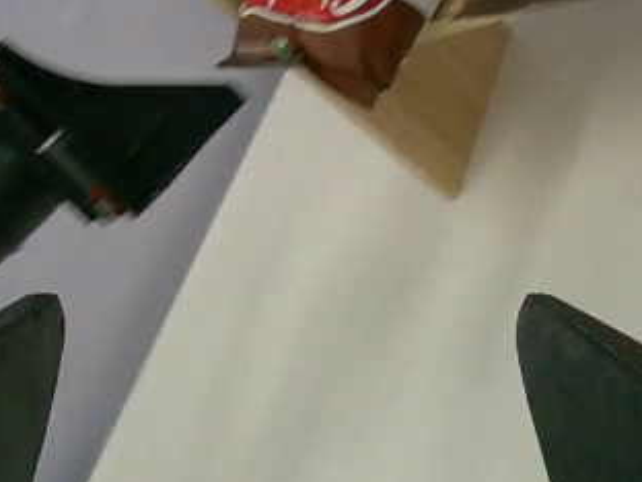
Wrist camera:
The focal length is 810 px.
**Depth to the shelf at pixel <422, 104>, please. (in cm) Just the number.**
71

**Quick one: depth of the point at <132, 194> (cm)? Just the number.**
38

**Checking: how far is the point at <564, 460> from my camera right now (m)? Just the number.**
0.13

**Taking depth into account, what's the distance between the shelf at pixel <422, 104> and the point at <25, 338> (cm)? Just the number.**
61

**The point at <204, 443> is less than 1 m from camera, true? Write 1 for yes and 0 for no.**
1

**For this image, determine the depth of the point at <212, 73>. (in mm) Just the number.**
1063

